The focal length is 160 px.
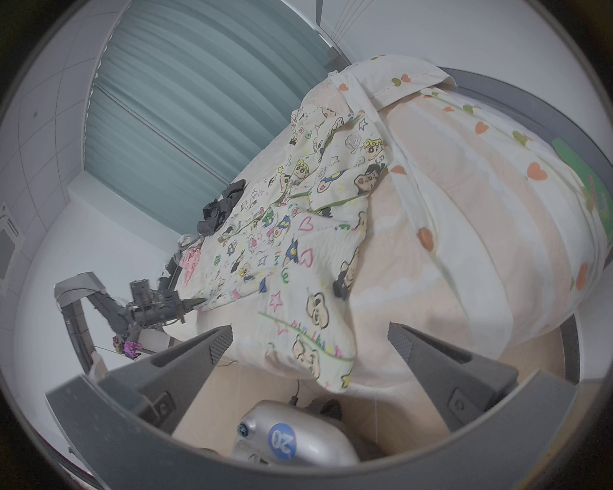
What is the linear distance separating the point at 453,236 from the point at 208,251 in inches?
35.17

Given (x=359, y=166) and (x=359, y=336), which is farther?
(x=359, y=166)

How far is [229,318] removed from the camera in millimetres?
301

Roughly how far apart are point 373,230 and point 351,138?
0.655 ft

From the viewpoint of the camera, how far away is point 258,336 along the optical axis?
0.722 feet

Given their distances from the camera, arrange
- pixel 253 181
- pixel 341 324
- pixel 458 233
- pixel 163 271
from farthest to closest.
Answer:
pixel 163 271 > pixel 253 181 > pixel 341 324 > pixel 458 233

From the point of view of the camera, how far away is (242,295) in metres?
0.295

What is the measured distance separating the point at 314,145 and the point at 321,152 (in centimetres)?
4.1

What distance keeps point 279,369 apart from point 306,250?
17.8cm

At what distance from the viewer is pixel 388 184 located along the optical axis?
194 millimetres

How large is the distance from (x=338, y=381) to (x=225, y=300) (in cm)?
30.2

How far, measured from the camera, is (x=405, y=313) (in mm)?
119

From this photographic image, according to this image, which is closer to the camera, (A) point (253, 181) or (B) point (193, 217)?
(A) point (253, 181)

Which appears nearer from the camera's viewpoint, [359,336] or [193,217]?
[359,336]

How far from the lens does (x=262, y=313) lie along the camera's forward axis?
0.753 feet

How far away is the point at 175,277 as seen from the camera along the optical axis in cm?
215.8

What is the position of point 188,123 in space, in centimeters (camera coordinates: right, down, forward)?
(-119.3, -122.8, 119.7)

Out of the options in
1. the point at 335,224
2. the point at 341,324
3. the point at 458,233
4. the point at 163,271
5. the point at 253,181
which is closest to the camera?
the point at 458,233

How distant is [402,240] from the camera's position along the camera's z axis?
15.1 cm

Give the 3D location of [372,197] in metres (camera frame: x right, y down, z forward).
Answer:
(0.088, -0.064, 0.206)

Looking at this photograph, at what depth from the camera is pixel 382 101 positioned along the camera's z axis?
0.282 meters

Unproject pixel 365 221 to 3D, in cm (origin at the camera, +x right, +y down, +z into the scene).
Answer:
(6.9, -2.8, 18.7)

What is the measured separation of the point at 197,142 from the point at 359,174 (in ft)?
6.456
